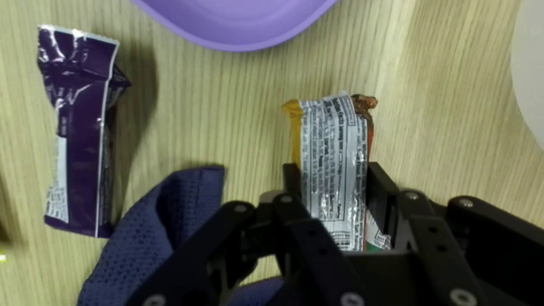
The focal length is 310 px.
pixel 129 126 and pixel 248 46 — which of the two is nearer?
pixel 248 46

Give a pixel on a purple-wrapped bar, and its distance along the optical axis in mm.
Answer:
(84, 149), 179 mm

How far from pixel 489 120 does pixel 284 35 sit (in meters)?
0.153

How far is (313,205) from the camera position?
0.161 meters

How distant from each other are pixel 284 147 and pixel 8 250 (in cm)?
22.8

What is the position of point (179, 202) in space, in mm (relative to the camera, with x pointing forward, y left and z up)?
(217, 67, -37)

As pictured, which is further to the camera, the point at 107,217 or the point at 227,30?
the point at 107,217

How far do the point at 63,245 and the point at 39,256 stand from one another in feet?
0.074

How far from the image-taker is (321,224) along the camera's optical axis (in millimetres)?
99

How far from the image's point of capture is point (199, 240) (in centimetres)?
10.0

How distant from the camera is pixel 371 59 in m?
0.197

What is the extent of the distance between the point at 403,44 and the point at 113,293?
0.854 feet

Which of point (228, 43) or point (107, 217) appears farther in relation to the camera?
point (107, 217)

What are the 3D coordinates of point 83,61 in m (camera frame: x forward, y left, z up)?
(0.169, 0.105, 0.048)

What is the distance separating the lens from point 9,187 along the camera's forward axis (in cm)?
22.3

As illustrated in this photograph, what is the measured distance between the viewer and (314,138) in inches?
6.13

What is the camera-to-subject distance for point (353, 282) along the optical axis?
7.3 cm

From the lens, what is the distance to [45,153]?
0.708ft
